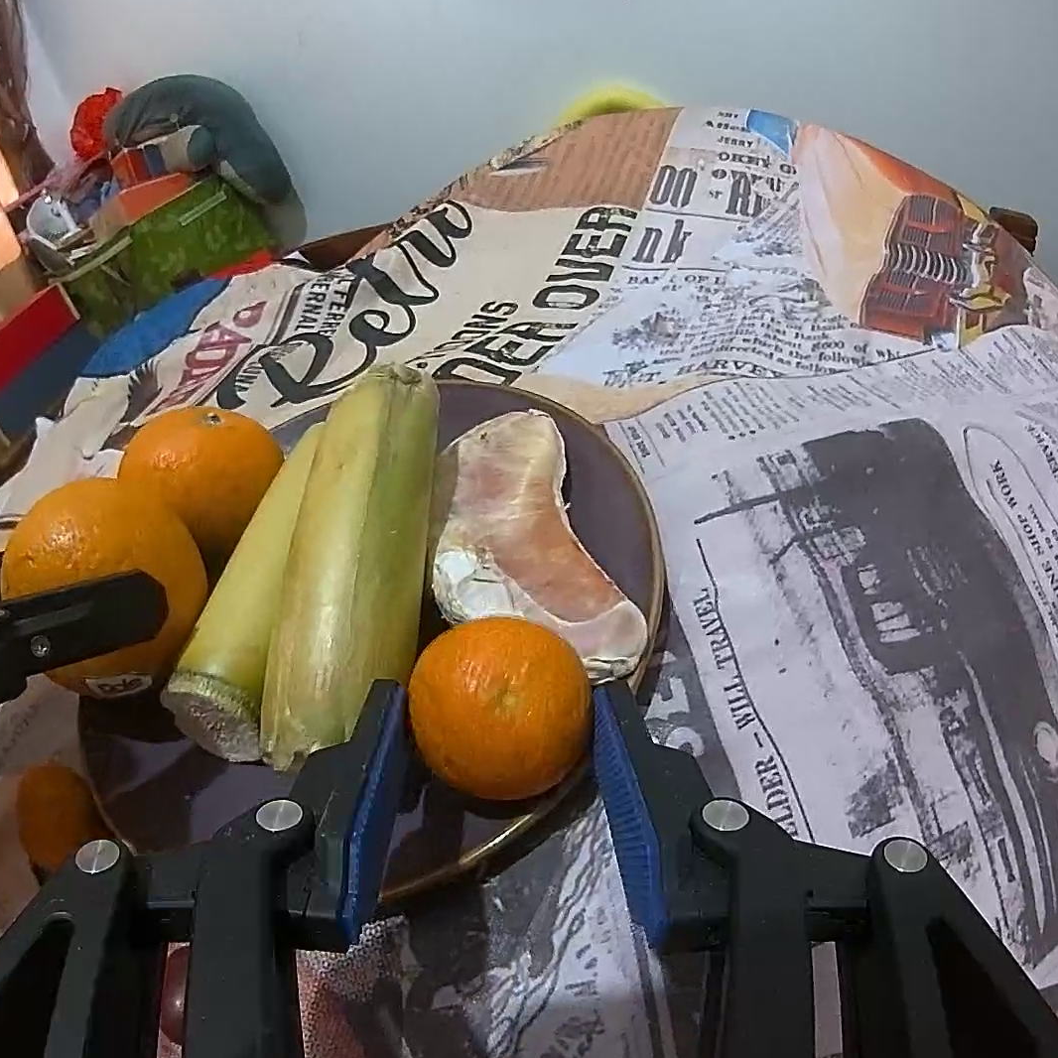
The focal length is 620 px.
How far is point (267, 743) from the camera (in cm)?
12.8
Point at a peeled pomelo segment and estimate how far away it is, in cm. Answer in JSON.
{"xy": [508, 554], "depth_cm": 15.9}
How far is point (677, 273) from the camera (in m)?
0.341
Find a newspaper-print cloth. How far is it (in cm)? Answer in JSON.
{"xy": [960, 612], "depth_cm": 13.3}
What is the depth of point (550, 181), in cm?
43.7
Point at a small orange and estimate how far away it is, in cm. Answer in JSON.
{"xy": [210, 464], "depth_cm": 18.8}
